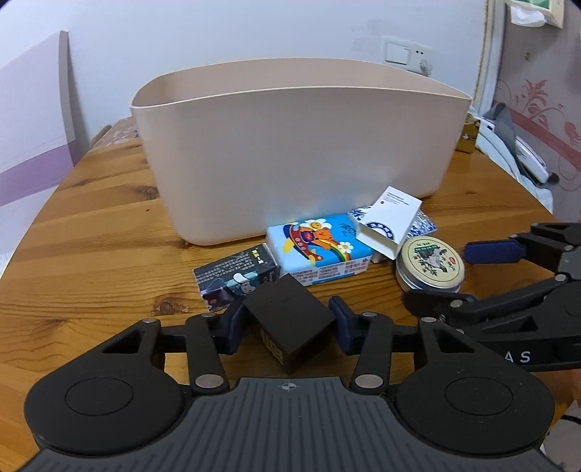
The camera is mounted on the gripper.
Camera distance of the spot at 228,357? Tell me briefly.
14.4cm or so.
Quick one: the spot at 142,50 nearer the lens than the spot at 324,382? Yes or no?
No.
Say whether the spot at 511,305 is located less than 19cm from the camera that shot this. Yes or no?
Yes.
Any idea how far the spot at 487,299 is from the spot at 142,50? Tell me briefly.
About 71.0cm apart.
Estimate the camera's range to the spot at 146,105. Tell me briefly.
That's 18.8cm.
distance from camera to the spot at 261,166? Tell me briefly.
That's 16.1cm.
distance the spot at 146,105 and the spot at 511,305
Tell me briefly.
About 28.5cm.
